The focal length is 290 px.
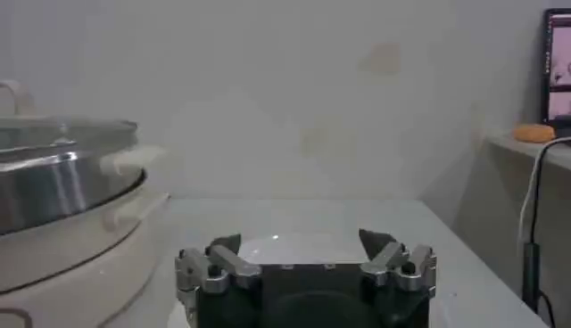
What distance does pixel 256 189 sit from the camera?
73.1 cm

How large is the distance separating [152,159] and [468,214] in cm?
73.6

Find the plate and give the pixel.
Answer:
(291, 245)

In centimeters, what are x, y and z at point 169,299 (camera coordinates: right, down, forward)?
(-15.7, 17.4, 38.4)

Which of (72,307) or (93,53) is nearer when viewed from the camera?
(72,307)

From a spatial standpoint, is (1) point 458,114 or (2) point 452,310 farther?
(1) point 458,114

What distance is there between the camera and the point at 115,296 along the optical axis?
350mm

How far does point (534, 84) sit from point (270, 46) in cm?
59.8

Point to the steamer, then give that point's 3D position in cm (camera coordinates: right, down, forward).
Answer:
(62, 192), at (-22.0, 2.4, 28.0)

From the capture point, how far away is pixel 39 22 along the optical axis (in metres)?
0.653

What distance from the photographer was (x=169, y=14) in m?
0.636

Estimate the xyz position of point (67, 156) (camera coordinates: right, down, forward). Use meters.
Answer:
(-0.217, -0.012, 0.283)

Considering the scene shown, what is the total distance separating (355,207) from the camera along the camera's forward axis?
0.664m

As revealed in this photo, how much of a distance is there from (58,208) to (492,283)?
1.807ft

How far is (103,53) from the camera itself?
2.177 ft

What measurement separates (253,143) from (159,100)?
0.805ft

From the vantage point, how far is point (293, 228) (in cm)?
56.2

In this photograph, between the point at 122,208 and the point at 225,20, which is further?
the point at 225,20

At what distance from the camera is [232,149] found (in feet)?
2.324
